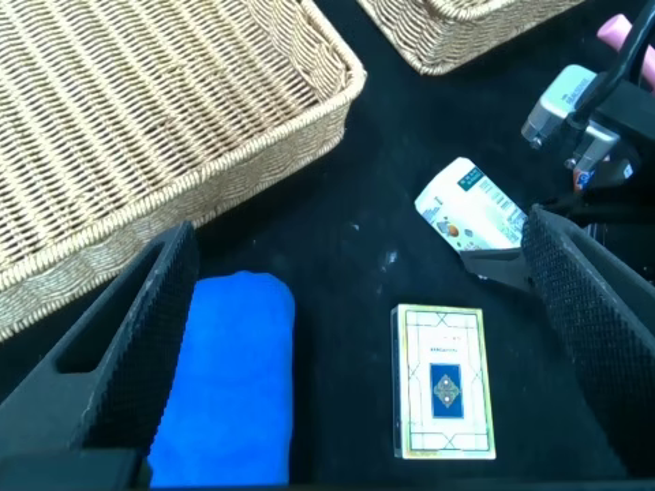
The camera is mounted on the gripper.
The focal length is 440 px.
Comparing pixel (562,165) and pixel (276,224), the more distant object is pixel (562,165).
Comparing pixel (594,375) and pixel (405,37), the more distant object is pixel (405,37).
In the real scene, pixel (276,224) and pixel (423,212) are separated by 11.2 centimeters, point to point.
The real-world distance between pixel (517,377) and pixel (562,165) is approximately 19.3 centimeters.
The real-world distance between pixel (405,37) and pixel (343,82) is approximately 11.4 centimeters.
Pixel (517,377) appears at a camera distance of 30.9 centimeters.
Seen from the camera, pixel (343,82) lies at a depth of 31.2 centimeters.
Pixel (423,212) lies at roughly 33.5 centimeters from the camera.
